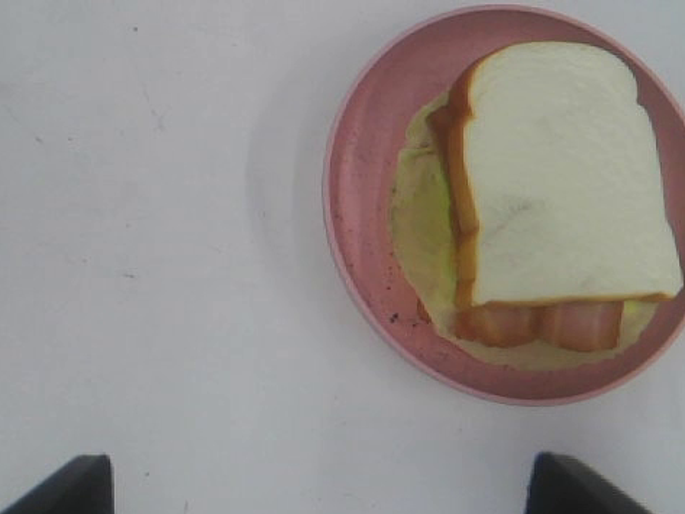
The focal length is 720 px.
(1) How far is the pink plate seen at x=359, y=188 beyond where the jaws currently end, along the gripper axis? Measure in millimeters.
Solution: Approx. 275 millimeters.
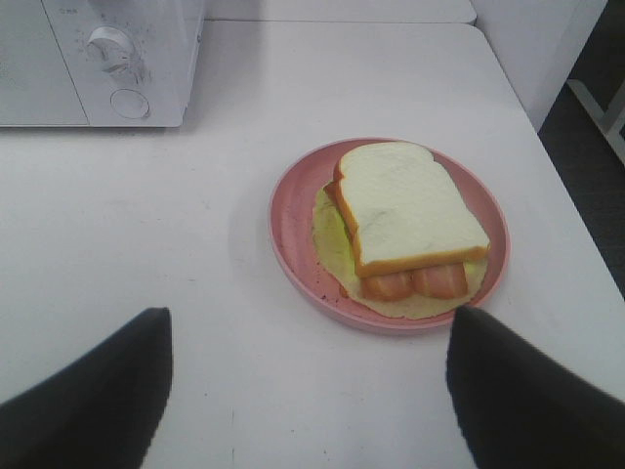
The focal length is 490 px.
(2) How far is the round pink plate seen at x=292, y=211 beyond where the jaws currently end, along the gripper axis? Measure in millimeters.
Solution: Approx. 322 millimeters.
